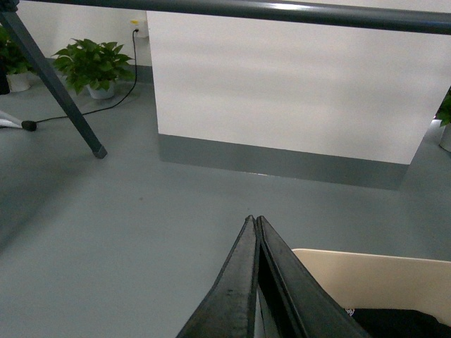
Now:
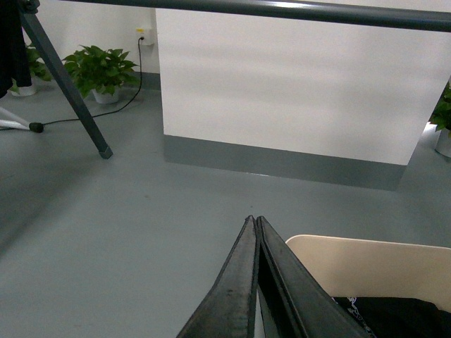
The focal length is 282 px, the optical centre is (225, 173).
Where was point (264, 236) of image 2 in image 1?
on the gripper
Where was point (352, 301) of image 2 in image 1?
[350, 313]
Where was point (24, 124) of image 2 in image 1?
[16, 122]
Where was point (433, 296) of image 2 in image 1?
[433, 309]
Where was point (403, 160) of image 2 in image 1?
[406, 159]
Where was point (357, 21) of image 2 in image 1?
[359, 25]
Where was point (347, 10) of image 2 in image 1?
[348, 13]
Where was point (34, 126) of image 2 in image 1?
[26, 124]
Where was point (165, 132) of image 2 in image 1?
[159, 131]
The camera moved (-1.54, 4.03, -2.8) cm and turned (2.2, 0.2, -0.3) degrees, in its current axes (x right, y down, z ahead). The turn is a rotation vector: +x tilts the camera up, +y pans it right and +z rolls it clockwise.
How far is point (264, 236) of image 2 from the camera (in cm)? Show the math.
Match in image 1: it moves with the camera, so can't triangulate
Depth ≈ 8.6 cm
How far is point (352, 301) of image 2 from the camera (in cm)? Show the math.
Match in image 1: (350, 313)
Lens distortion: small
With the camera's turn undone = (350, 313) rotated by (-2.2, -0.2, 0.3) degrees = (351, 327)
Shift in y = 327 - 301 = 26 px
Pixels from centre = 327 - 173 = 154 px
Depth = (focal length · move down - pixels from centre · move ahead) / shift = (282 · 4.03 - 154 · (-2.8)) / 26 = (1136.46 - (-431.2)) / 26 = 1567.66 / 26 = 60.3 cm
